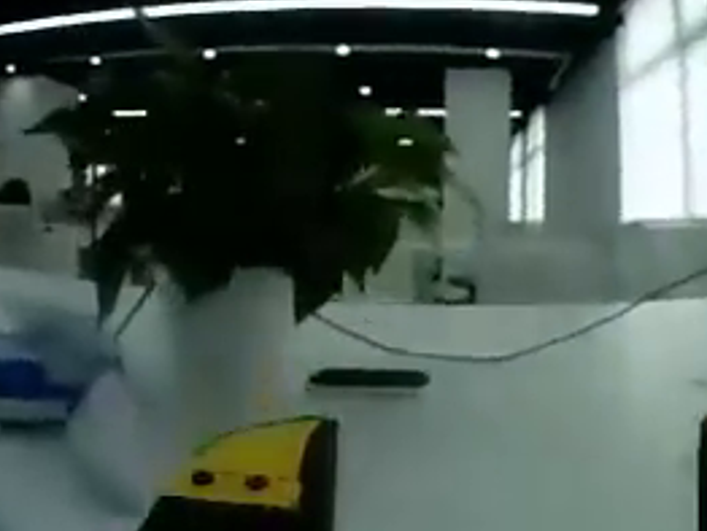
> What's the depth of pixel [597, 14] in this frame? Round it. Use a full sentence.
From the look of it, pixel [597, 14] is 412 centimetres from the camera.
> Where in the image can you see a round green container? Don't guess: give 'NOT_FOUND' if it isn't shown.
NOT_FOUND
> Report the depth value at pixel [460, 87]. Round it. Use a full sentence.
The camera sees pixel [460, 87] at a depth of 556 centimetres.
